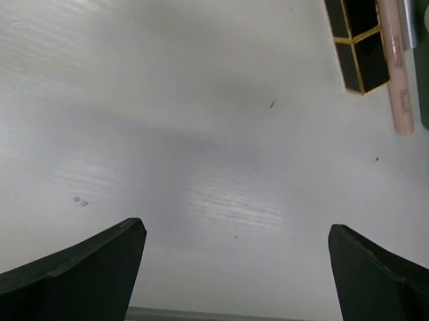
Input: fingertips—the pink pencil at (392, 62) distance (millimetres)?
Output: 175 millimetres
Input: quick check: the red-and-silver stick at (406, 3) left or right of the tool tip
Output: right
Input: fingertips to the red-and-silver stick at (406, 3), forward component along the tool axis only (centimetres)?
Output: 15.4 centimetres
